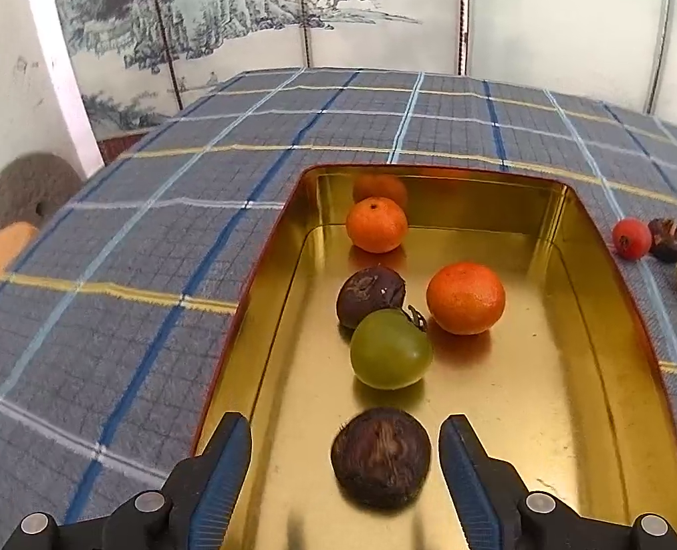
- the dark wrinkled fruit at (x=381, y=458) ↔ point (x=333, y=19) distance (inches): 46
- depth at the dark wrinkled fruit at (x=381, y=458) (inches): 5
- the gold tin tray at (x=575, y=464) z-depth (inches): 6
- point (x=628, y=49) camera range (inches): 27
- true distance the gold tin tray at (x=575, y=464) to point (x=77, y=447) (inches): 10
